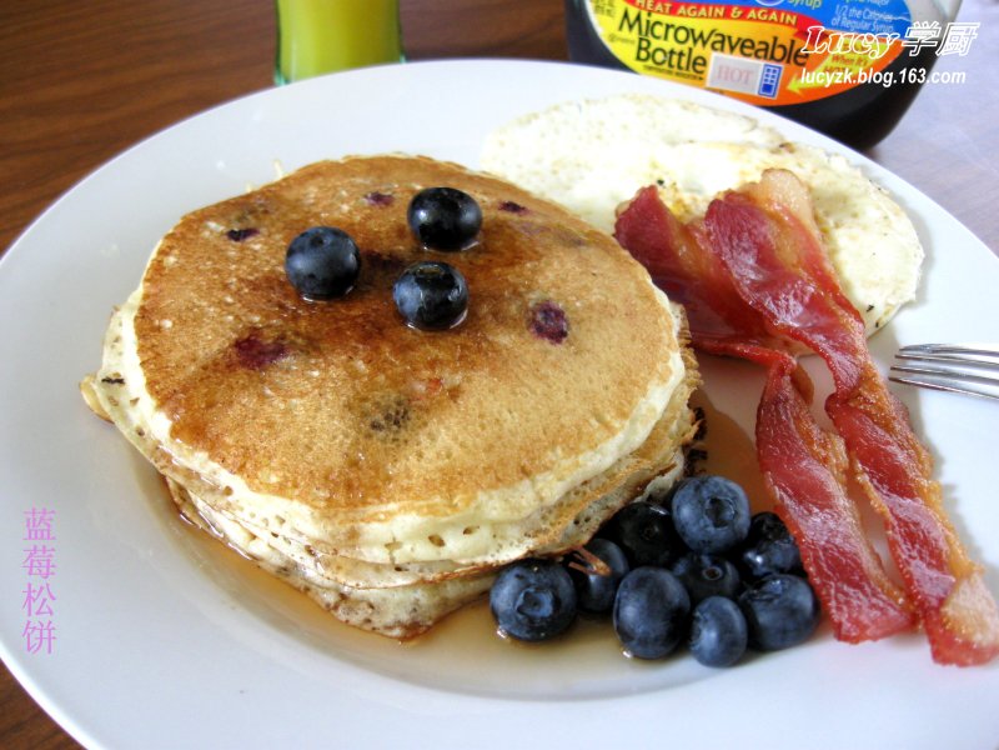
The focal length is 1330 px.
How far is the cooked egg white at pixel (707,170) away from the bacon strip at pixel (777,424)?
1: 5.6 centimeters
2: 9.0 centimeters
2
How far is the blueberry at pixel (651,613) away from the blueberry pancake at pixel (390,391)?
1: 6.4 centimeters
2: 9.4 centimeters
1
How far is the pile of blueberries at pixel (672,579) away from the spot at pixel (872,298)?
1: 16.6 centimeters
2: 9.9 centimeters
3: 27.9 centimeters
2
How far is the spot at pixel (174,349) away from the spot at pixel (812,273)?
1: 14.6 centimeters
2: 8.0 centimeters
1
